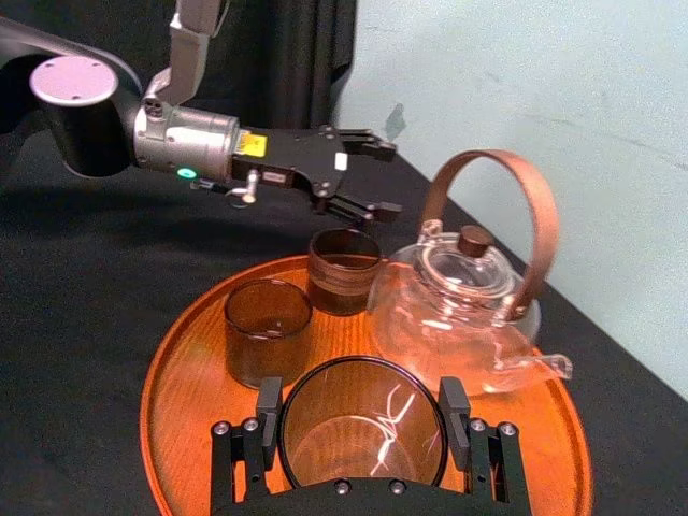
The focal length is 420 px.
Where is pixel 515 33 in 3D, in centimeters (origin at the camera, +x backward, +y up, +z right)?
(-54.2, 29.8, 21.8)

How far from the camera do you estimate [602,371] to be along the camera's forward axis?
0.404 meters

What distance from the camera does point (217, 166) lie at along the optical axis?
0.358m

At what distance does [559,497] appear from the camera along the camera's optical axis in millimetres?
289

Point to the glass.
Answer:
[362, 425]

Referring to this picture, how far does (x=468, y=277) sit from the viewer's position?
1.078ft

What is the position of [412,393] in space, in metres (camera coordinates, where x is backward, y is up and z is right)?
(-0.188, -0.058, 0.029)

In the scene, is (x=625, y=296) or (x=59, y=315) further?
(x=625, y=296)

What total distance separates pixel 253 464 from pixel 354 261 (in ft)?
0.974

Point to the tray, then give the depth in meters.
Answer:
[184,367], 0.333 meters

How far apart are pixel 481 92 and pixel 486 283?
1.308ft

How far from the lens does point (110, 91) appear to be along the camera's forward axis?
32.4 centimetres

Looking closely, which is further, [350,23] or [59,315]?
[350,23]

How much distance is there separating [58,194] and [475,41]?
60.1 cm

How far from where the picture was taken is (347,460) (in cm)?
19.2

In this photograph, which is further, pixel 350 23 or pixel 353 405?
pixel 350 23

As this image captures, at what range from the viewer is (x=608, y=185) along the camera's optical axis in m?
0.447

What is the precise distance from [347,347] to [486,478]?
241 millimetres

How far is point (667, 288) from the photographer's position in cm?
40.3
